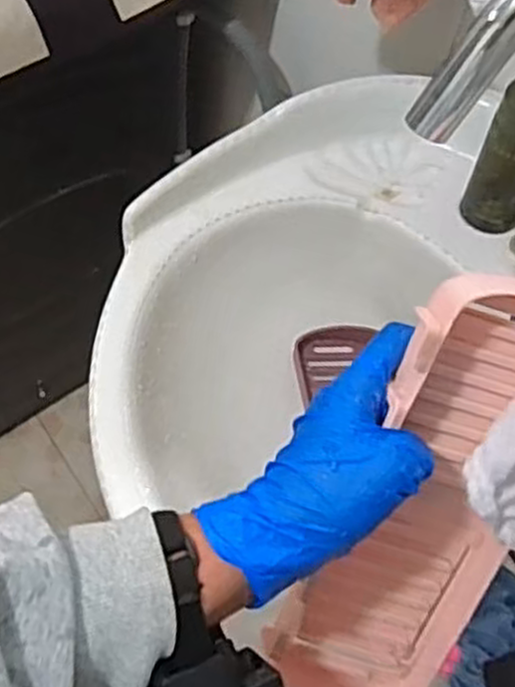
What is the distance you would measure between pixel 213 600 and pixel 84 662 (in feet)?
0.197

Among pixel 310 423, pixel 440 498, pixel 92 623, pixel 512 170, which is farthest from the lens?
pixel 512 170

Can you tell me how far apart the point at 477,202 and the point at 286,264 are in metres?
0.162

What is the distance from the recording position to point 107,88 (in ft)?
2.711

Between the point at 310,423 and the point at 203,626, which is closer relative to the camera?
the point at 203,626

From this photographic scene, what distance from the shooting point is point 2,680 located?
0.956ft

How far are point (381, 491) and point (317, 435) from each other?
0.037m

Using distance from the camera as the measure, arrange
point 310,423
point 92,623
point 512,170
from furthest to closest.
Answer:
point 512,170 > point 310,423 > point 92,623

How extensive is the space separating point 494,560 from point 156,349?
11.92 inches

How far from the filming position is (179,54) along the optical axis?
0.854 meters

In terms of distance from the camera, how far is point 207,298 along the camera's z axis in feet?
2.190

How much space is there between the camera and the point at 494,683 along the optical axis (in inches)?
14.33

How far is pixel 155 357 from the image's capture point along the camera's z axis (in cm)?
62.9

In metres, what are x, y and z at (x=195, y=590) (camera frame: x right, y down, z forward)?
(-0.028, 0.103, 0.334)

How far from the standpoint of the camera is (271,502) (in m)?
0.354

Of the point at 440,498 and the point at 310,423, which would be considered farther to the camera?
the point at 440,498

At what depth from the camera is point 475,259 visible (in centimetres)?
64.0

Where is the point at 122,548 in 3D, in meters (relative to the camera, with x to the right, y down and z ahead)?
(-0.059, 0.087, 0.332)

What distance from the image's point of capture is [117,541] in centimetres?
33.4

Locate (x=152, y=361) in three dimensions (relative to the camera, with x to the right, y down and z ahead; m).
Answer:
(-0.088, 0.014, 0.624)

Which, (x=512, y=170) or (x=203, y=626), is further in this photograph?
(x=512, y=170)

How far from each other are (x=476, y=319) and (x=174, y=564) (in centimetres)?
18.3

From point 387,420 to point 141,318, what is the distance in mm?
297
